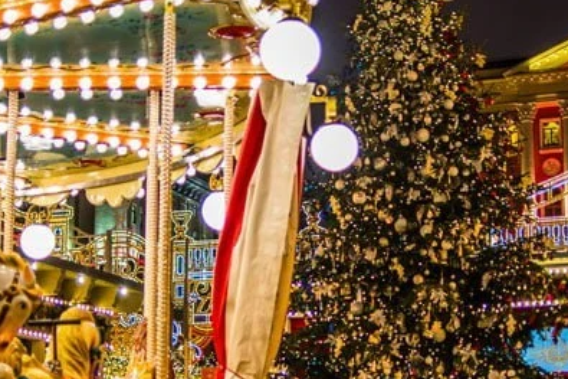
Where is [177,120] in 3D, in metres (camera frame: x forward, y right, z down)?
(12.13, -0.94, -0.61)

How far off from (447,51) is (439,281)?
346 centimetres

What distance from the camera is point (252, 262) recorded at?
7.42 m

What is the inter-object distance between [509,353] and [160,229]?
1157cm

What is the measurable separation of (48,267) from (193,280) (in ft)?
10.9

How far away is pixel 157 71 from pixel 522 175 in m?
10.9

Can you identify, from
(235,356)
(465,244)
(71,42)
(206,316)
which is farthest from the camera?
(206,316)

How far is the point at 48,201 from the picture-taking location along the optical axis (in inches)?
575

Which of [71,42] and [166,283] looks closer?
[166,283]

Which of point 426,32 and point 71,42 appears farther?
point 426,32

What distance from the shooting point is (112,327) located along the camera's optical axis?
73.8 feet

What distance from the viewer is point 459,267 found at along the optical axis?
61.0ft

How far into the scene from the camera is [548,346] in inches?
1099

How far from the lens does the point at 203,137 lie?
1224 cm

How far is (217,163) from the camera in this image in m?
12.5

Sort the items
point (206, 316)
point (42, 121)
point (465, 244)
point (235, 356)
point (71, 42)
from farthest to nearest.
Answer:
point (206, 316) > point (465, 244) > point (42, 121) > point (71, 42) > point (235, 356)

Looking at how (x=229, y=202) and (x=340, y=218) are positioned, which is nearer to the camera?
(x=229, y=202)

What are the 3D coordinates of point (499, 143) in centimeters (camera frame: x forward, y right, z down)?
(1958, 311, -66)

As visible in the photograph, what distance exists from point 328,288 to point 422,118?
8.96 feet

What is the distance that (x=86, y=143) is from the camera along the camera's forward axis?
41.6 ft

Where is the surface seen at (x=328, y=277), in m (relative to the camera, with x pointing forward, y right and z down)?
(18.98, 0.63, 1.23)

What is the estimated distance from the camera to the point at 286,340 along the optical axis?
19.3 meters

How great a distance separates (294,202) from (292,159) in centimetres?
27
